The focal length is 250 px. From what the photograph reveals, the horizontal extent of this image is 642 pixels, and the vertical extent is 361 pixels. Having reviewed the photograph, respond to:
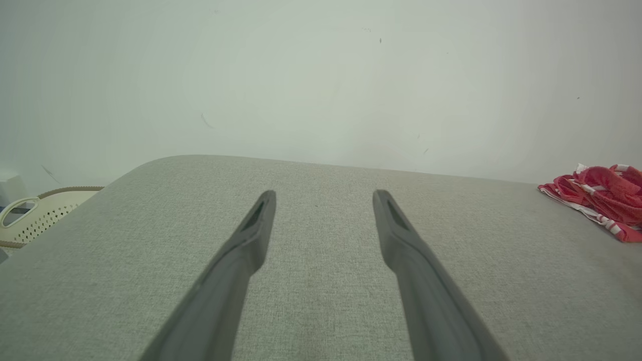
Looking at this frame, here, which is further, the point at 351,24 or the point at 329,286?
the point at 351,24

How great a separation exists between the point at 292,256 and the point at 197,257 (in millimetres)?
88

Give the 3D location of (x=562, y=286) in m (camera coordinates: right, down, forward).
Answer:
(0.246, 0.115, 0.232)

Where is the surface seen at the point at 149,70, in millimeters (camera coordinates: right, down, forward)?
(-371, -224, 526)

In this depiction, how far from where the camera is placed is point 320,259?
23.3 cm

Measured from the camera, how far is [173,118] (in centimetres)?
57.0

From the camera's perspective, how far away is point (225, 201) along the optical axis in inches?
12.07

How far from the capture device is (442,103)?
0.57 metres

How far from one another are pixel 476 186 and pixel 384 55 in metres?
0.33

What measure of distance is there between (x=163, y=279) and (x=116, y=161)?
570 millimetres

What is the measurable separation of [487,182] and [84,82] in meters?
0.89

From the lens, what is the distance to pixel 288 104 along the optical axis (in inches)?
22.22

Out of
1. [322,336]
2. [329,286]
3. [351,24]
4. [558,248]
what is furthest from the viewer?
[351,24]

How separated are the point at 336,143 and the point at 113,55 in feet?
1.74

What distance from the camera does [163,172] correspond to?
0.38m

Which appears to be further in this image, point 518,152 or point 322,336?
point 518,152

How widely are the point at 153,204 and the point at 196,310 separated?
297mm

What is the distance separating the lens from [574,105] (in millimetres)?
582

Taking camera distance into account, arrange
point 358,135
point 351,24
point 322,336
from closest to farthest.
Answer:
point 322,336
point 351,24
point 358,135

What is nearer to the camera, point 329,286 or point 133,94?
point 329,286

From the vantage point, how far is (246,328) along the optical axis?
0.578 feet

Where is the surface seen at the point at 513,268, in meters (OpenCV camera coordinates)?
(0.204, 0.101, 0.247)

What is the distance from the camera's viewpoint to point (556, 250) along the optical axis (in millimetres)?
280
